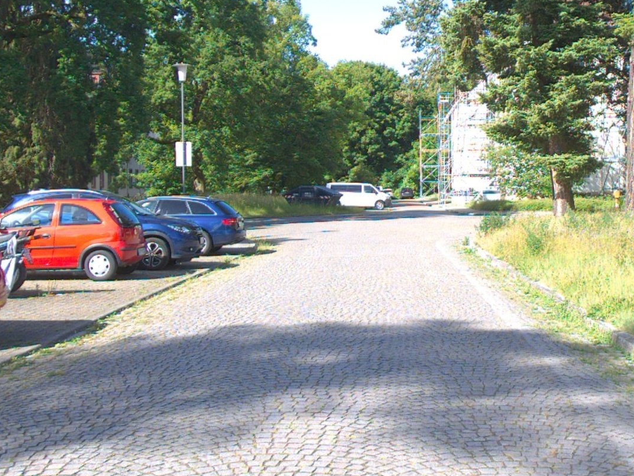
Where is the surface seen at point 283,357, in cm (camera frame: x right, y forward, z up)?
(-30, 890, -104)

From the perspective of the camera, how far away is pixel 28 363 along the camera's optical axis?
9587mm

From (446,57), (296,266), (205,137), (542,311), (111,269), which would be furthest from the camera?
(205,137)

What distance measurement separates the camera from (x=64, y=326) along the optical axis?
11939 mm

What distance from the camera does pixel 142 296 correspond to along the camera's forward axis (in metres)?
15.0

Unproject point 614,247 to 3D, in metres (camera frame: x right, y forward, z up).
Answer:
(5.57, 17.60, -0.19)

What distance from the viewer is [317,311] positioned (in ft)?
39.2

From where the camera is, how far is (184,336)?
10.4m

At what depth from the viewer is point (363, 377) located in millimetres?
7864

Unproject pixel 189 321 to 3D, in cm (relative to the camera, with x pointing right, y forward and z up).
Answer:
(-149, 1156, -94)

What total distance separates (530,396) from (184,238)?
1377 cm

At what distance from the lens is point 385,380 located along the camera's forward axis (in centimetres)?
774

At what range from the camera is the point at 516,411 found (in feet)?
21.8

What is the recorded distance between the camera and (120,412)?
6971 mm

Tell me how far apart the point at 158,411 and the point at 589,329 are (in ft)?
19.3

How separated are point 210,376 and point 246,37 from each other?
6827 cm

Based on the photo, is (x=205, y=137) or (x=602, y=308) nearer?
(x=602, y=308)

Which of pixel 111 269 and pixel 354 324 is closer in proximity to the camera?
pixel 354 324

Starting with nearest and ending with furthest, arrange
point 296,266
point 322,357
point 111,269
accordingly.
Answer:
point 322,357 < point 111,269 < point 296,266

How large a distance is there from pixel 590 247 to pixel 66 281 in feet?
31.6

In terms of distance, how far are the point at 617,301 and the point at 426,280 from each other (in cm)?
544

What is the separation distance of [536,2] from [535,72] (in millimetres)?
2157

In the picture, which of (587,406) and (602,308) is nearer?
(587,406)
